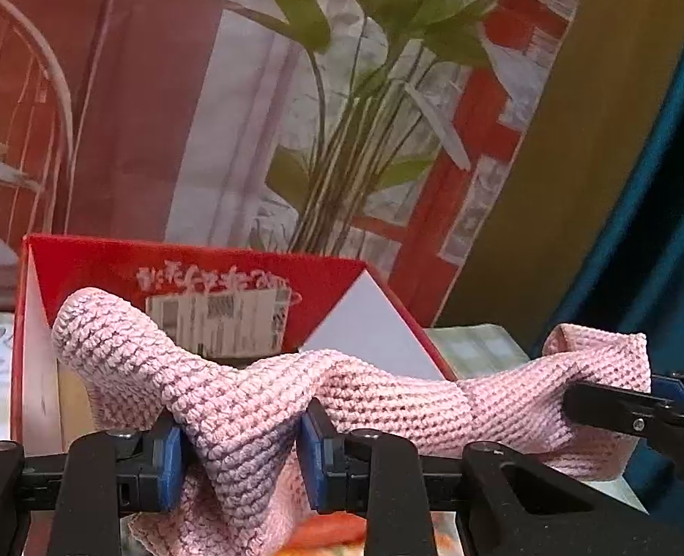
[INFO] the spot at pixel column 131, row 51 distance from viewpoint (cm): 44.3
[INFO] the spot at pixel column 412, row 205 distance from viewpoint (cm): 62.4
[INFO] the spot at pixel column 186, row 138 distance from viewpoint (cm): 50.6
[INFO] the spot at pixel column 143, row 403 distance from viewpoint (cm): 11.9
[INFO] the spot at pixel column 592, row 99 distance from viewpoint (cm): 63.4
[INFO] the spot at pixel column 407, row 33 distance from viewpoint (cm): 51.1
